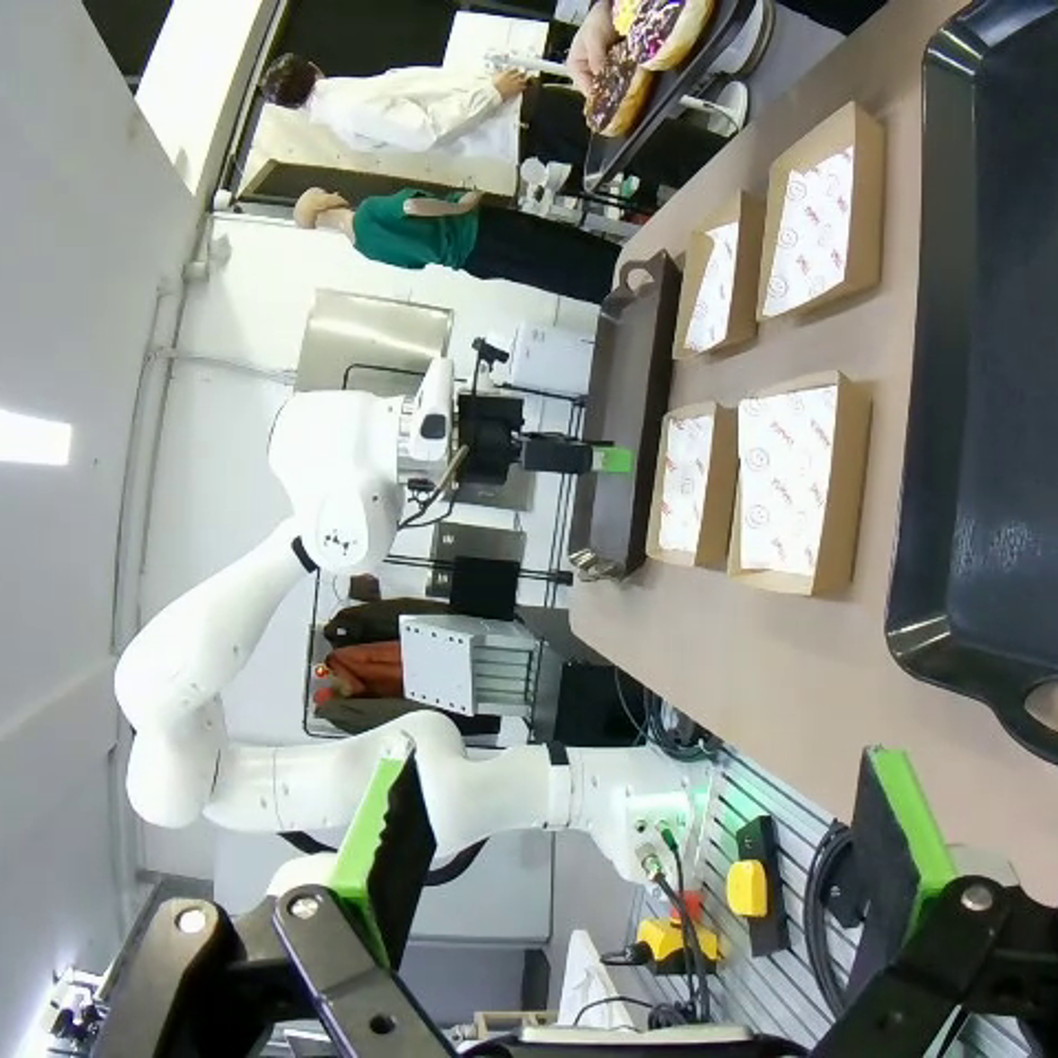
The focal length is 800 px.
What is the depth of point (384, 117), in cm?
202.8
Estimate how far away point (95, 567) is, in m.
3.256
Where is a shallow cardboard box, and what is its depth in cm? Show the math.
Position in the image: (699, 556)
Edges: (684, 565), (704, 403)
Apparent span = √((704 − 684)² + (565 − 403)²) = 163 px
True span ≈ 14.6 cm
Depth = focal length × true span ÷ apparent span = 800 × 14.6 ÷ 163 = 71.7 cm
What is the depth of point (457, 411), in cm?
70.5
